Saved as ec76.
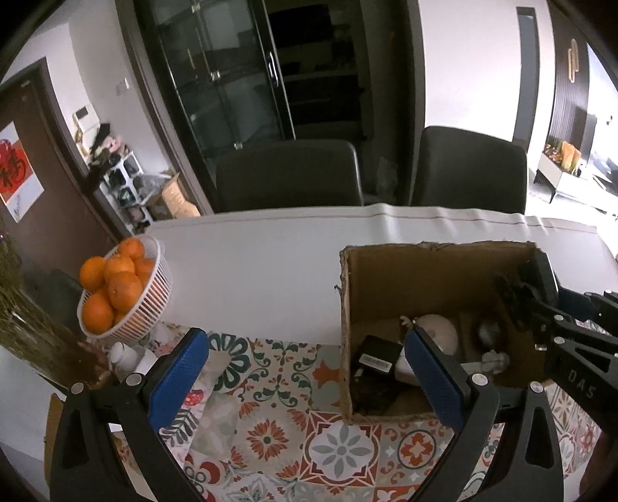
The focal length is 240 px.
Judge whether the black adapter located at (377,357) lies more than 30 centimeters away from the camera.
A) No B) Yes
A) No

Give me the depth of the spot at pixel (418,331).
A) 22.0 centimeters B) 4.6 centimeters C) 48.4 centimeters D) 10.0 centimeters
D) 10.0 centimeters

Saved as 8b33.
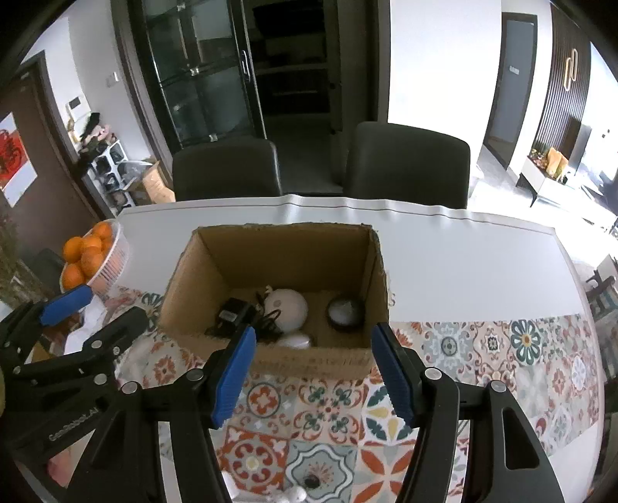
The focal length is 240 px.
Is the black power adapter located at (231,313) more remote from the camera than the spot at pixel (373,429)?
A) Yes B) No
A) Yes

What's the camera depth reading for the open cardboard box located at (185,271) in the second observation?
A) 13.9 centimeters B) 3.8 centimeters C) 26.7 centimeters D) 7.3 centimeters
C) 26.7 centimeters

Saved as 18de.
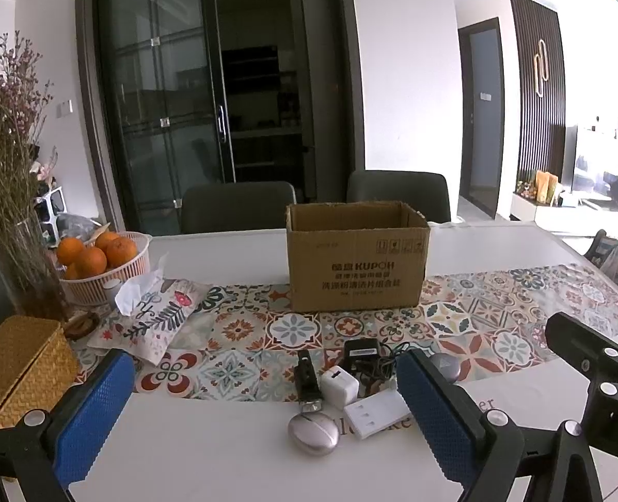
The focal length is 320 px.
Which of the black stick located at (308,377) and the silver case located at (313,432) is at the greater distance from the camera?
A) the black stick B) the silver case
A) the black stick

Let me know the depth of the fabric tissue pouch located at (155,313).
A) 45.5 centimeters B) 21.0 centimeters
A) 45.5 centimeters

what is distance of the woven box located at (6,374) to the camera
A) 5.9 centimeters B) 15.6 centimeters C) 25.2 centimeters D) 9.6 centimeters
C) 25.2 centimeters

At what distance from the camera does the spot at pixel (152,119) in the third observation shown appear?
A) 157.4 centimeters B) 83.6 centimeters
A) 157.4 centimeters

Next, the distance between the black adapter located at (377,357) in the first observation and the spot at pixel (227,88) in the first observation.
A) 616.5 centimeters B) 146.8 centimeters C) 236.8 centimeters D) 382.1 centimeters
B) 146.8 centimeters

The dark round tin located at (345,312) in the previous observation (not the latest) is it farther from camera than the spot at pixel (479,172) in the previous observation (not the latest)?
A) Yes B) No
B) No

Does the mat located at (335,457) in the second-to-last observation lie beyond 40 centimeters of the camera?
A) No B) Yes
A) No

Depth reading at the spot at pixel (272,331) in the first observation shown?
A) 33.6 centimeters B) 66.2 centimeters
A) 33.6 centimeters

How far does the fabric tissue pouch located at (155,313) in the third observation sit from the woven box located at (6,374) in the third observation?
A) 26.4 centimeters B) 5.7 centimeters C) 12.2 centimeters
A) 26.4 centimeters

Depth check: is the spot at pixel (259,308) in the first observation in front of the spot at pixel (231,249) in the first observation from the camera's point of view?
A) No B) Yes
B) Yes

